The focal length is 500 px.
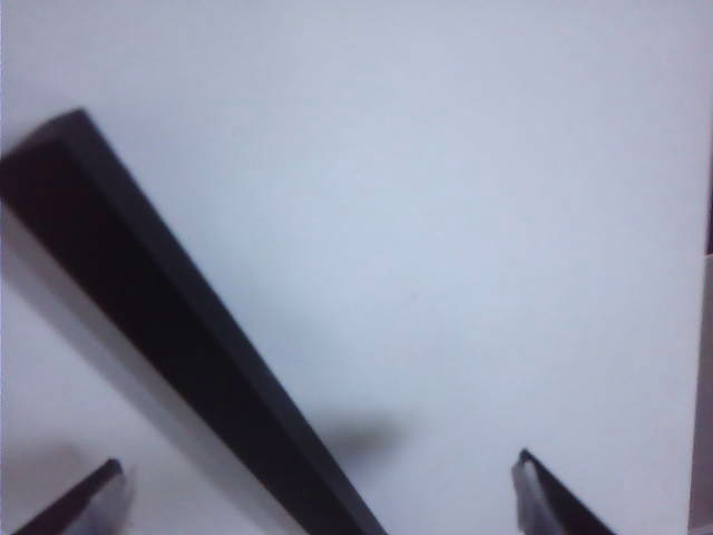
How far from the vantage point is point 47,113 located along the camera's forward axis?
0.083 metres

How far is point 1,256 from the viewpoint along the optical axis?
0.300 feet

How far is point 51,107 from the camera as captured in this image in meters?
0.083

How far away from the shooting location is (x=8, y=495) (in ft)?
0.385

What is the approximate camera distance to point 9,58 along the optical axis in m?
0.078

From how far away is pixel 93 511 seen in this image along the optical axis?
0.267 feet

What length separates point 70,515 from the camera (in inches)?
3.11

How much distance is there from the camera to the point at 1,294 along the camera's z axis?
0.311 feet
